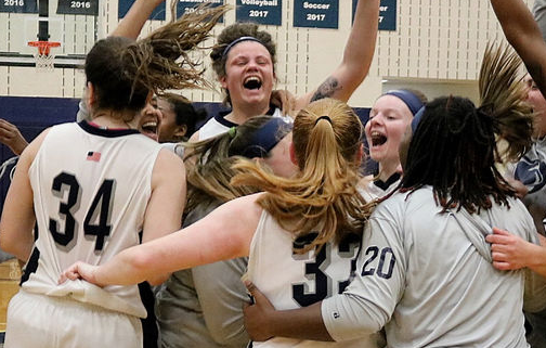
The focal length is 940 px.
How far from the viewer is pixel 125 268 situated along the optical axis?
8.18 feet

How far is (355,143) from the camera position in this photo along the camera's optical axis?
8.22 ft

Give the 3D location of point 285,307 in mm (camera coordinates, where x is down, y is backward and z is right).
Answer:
(338, -2384, 32)

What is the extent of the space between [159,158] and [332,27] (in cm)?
1270

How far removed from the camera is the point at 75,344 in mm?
2631

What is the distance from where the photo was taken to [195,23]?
308 centimetres

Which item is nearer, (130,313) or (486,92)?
(130,313)

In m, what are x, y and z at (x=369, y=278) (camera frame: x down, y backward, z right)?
(0.25, -2.30, 0.24)

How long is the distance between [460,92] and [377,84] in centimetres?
197

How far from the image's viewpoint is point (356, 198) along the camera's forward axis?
2467 millimetres

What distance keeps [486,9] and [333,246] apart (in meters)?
14.0

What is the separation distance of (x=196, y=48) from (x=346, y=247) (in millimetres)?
1155

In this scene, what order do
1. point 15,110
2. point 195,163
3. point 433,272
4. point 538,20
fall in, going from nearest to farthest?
point 433,272 → point 195,163 → point 538,20 → point 15,110

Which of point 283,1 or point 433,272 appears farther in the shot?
point 283,1

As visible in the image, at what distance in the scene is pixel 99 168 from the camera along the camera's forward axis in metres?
2.70

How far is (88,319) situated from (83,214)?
30cm

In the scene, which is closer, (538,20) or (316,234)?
(316,234)

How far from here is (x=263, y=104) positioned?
3.63 metres

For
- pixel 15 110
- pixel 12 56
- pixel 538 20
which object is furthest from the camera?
pixel 15 110

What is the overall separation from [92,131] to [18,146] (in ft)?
3.64

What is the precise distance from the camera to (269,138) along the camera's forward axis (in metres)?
2.81

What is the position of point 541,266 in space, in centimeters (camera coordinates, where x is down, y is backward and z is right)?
(25, -250, 71)

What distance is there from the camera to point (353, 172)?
2.49 m
